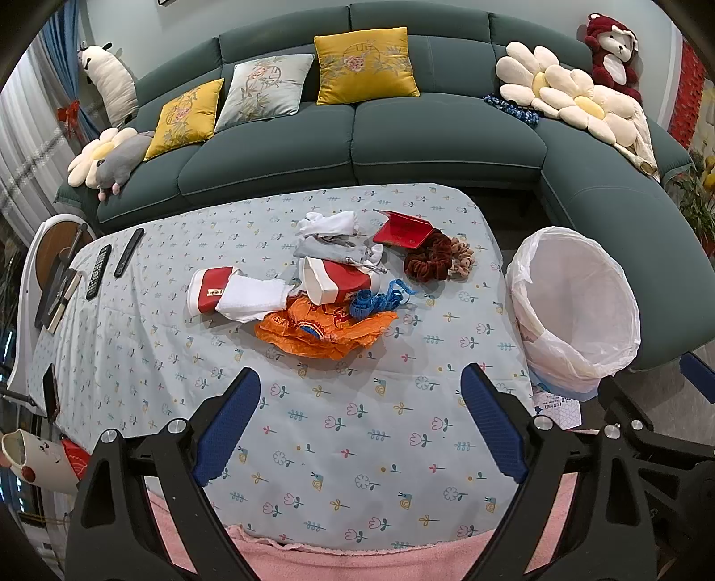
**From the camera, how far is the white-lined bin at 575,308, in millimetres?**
431 mm.

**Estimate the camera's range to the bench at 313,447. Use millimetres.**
272 mm.

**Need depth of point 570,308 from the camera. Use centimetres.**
44.2 cm.

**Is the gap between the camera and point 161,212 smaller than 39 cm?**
No.

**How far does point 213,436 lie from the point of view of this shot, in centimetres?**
7.5 cm.

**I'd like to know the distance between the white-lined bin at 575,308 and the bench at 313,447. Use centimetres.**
53.7 cm.

